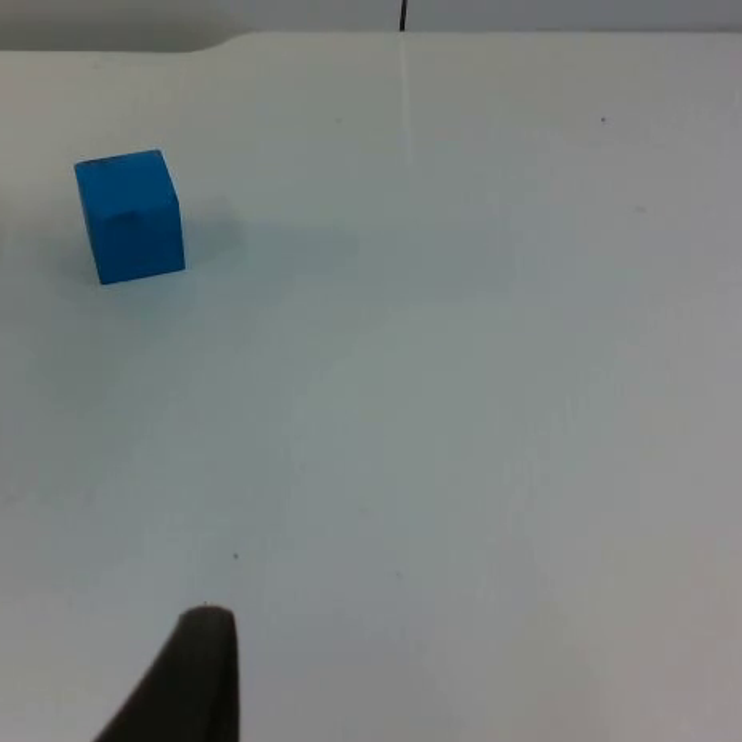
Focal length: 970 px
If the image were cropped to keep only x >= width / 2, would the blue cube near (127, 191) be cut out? Yes
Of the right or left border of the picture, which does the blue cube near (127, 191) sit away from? Right
